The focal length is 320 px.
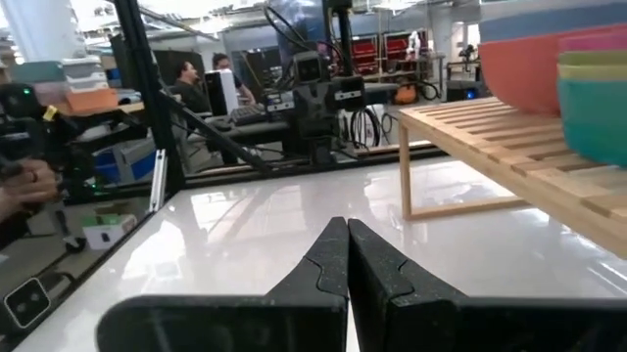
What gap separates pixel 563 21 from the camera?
249 millimetres

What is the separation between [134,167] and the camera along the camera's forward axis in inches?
114.06

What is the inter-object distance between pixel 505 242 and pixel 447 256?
0.275 feet

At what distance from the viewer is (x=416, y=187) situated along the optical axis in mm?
619

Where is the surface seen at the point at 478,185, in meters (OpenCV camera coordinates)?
(0.302, 0.014, 0.592)

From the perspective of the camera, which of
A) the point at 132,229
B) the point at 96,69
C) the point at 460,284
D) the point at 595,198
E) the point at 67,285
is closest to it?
the point at 595,198

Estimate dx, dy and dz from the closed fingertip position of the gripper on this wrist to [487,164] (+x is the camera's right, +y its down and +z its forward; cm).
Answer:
(11.2, -2.8, 11.9)

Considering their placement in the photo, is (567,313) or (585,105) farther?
(585,105)

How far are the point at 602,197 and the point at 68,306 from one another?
1.756 ft

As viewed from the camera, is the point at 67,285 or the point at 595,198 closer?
the point at 595,198

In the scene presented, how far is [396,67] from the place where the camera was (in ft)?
14.60

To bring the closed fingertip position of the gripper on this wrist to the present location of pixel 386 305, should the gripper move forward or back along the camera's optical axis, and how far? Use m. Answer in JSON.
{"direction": "back", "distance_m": 0.048}

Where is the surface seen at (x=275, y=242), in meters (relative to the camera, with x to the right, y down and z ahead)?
(-0.064, 0.099, 0.492)

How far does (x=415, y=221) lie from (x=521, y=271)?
163mm

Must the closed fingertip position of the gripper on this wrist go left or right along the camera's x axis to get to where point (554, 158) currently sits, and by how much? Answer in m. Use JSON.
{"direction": "right", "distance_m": 0.140}

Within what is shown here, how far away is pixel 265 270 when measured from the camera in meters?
0.42

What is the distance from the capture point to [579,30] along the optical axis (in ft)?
0.78

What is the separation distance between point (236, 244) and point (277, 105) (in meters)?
0.27

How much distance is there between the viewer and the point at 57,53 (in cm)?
260.2

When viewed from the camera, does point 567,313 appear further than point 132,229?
No

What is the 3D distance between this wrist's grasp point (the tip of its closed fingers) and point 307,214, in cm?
46.1

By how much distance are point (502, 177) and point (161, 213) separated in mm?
629

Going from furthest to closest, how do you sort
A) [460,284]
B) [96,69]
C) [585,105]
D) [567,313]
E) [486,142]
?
1. [96,69]
2. [460,284]
3. [486,142]
4. [585,105]
5. [567,313]

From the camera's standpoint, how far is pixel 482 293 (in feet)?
1.10

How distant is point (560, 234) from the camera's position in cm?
41.6

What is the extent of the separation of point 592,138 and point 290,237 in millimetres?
393

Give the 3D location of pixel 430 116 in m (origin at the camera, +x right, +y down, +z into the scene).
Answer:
(0.135, -0.073, 0.377)
